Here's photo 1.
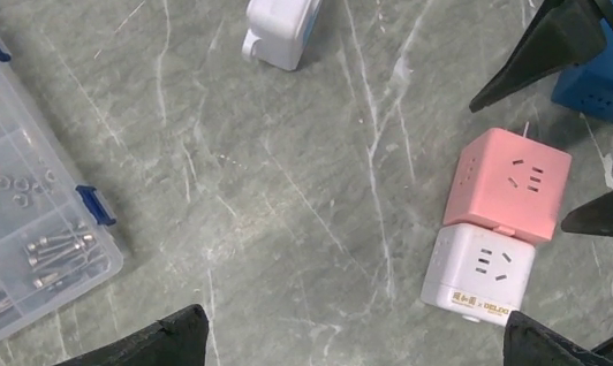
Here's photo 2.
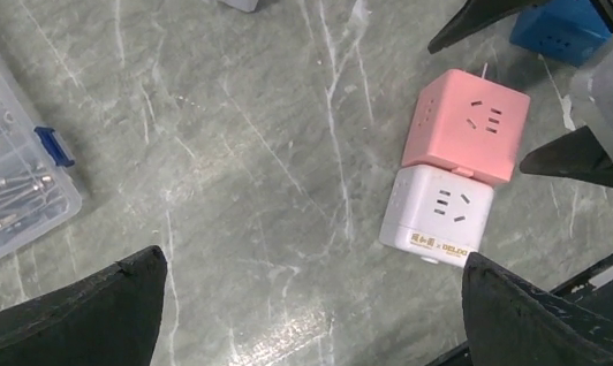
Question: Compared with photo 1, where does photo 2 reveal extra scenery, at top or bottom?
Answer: bottom

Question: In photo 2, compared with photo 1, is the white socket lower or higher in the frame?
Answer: higher

